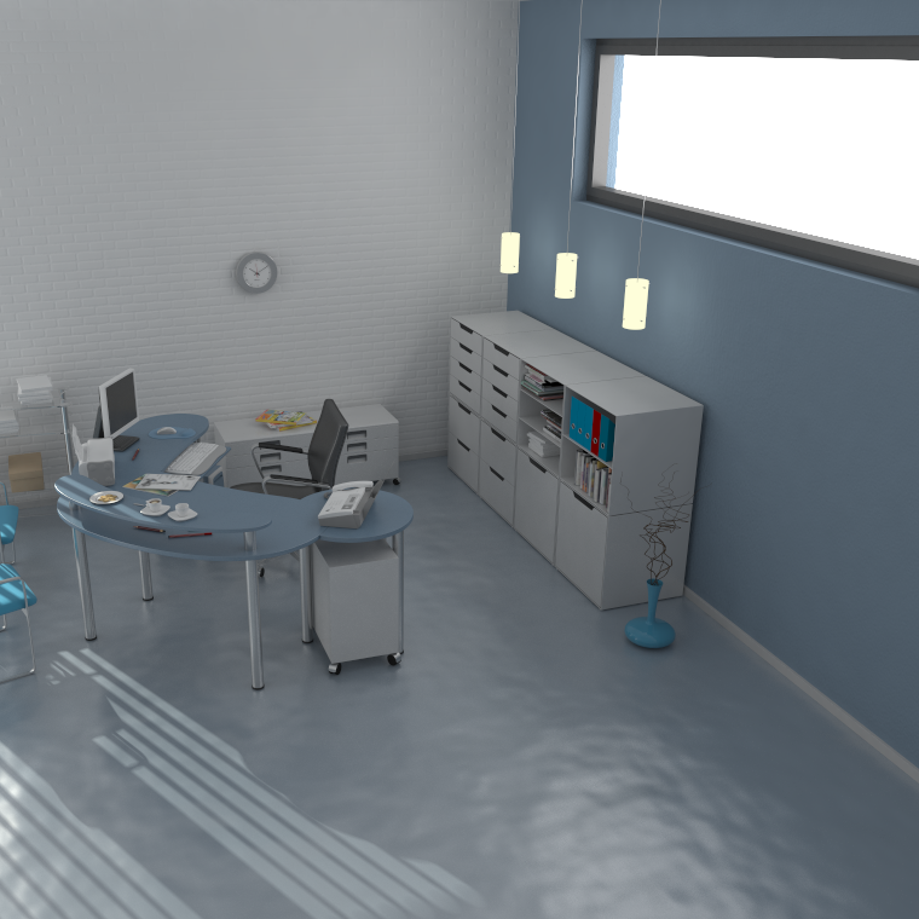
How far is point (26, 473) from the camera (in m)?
6.925
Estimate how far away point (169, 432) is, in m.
6.480
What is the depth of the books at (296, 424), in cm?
747.6
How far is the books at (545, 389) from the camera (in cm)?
653.0
